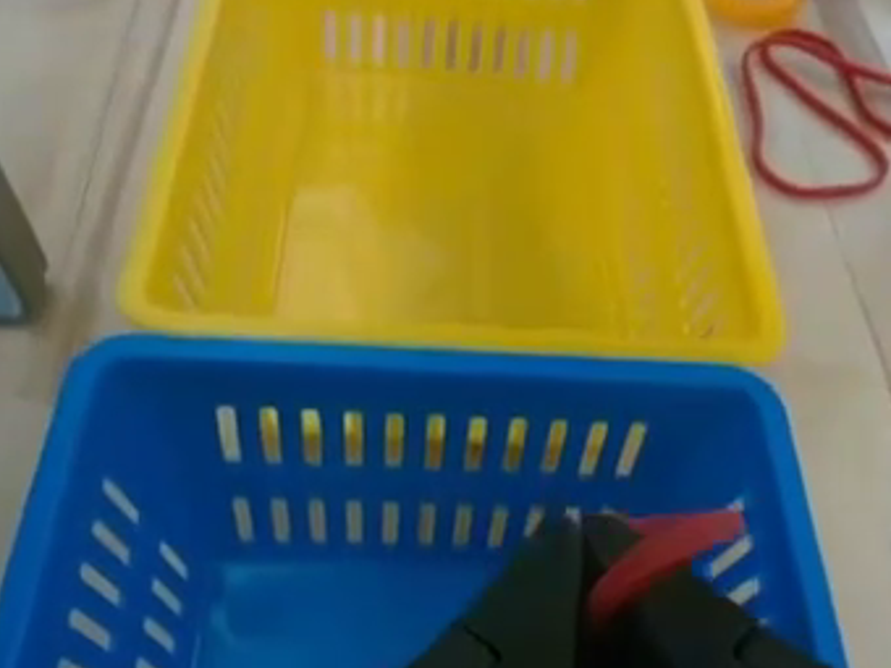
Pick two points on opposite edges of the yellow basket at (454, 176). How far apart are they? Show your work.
True size: about 11.2 cm
Edges: (172, 117), (737, 146)
Size in the image = sqrt((737 - 172)^2 + (146 - 117)^2) = 566 px
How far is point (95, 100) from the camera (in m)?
0.241
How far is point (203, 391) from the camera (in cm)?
13.6
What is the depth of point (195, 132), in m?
0.162
